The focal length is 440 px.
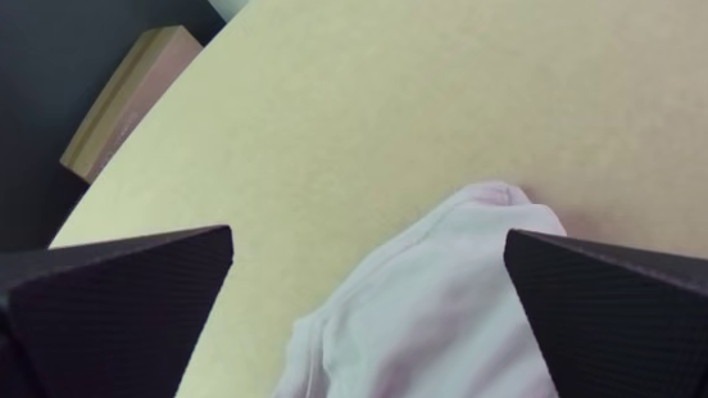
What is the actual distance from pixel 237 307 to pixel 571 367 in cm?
25.0

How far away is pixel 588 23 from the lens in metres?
0.27

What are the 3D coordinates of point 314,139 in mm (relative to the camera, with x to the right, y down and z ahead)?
(-30, -45, 329)

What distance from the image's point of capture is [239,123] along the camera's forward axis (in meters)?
0.38

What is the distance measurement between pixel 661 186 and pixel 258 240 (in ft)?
0.86

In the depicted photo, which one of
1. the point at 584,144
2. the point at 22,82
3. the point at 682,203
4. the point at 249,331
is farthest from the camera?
the point at 22,82

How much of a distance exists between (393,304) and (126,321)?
0.19 m

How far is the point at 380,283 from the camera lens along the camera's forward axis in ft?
0.83

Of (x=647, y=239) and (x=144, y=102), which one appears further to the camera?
(x=144, y=102)

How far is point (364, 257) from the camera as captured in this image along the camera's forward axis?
0.884 ft

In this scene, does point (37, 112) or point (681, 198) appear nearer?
point (681, 198)

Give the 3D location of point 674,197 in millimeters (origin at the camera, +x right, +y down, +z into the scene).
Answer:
(176, 6, 198)

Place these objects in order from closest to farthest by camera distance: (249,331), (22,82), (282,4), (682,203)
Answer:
(682,203) < (249,331) < (282,4) < (22,82)

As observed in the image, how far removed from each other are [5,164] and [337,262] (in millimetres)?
1362

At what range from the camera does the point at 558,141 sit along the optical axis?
24.4cm

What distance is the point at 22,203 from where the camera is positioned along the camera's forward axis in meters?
1.16

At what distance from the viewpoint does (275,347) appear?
0.27 m

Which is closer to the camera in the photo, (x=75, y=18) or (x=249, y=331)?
(x=249, y=331)

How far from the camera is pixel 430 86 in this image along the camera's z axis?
11.97 inches

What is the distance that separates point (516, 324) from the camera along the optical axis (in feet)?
0.70

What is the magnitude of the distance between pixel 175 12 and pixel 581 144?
4.720 feet

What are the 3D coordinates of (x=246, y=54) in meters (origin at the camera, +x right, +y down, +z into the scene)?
(-0.110, -0.144, 0.422)

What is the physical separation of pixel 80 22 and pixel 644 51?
142.1 cm
